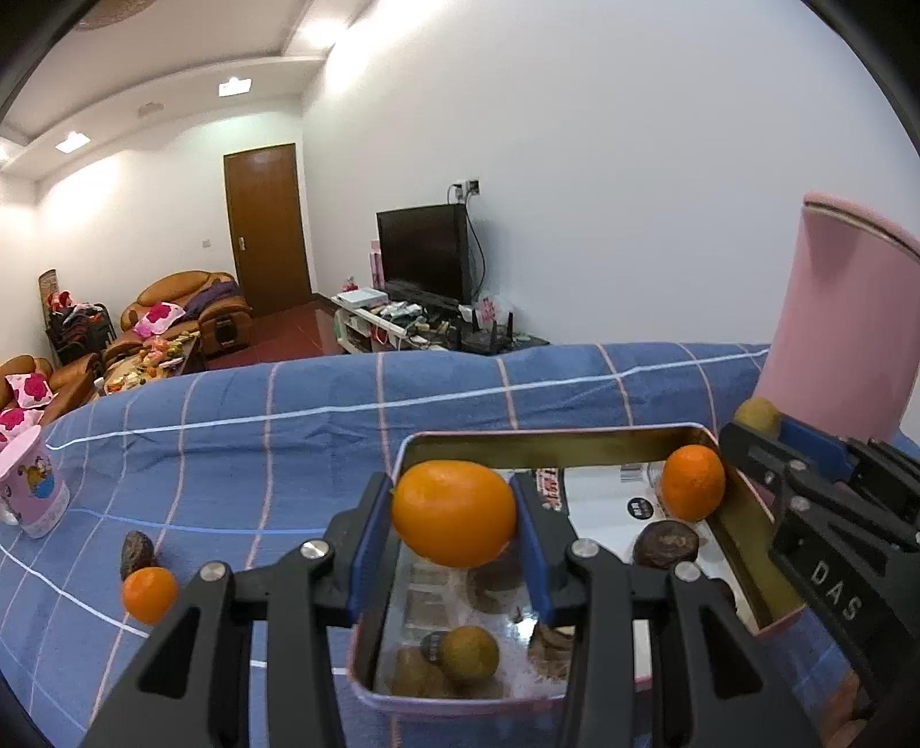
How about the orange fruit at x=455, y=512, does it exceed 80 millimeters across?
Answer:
No.
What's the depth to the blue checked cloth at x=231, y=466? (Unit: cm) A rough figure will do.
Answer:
About 23 centimeters.
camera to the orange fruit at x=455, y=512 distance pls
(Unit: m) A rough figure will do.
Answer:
About 0.09 meters.
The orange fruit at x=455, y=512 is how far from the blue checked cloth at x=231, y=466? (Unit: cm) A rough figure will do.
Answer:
About 22 centimeters.
